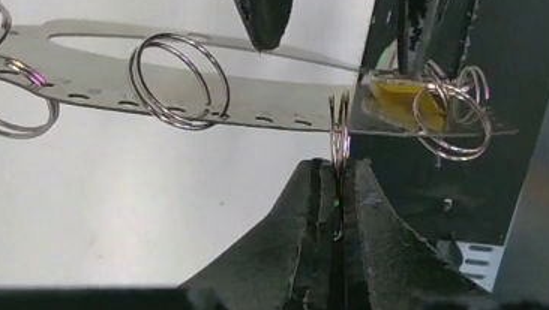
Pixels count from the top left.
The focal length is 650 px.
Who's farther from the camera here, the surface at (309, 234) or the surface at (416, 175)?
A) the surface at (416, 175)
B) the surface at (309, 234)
A)

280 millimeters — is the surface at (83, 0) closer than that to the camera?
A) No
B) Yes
A)

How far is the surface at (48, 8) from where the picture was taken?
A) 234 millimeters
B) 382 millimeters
B)

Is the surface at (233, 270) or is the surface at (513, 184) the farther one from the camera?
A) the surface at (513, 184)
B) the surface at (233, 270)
A)

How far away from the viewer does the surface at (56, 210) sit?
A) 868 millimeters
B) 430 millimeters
B)

